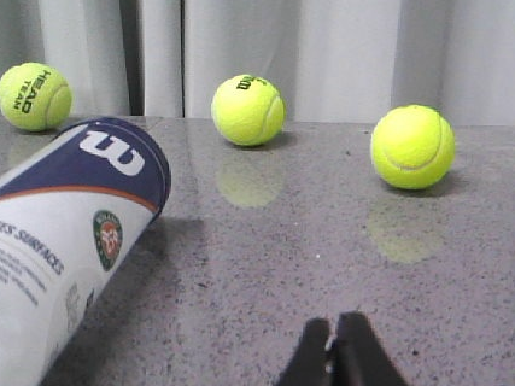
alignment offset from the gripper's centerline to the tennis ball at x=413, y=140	right by 5 cm / down by 5 cm
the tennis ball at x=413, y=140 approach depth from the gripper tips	34 cm
